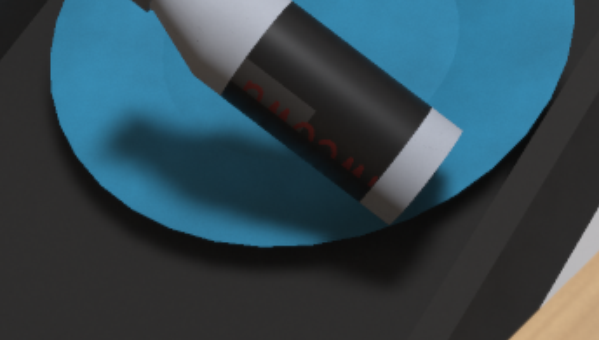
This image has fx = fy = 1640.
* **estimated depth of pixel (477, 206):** 27.0 inches
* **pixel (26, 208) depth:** 28.5 inches
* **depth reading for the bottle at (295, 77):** 24.9 inches
